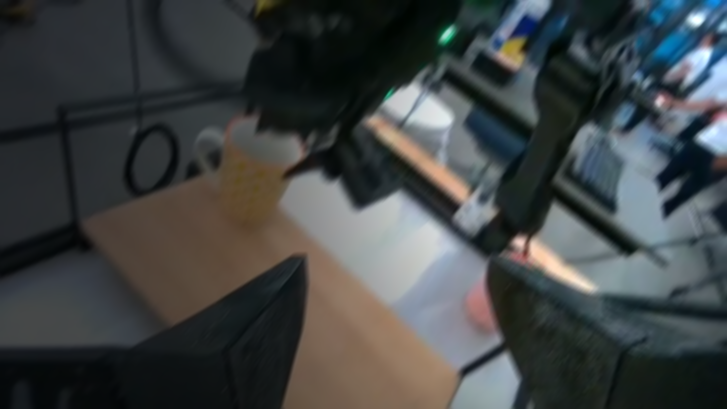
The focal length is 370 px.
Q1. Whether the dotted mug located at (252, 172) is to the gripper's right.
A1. No.

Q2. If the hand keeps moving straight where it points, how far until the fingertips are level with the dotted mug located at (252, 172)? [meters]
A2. Approximately 0.295 metres.

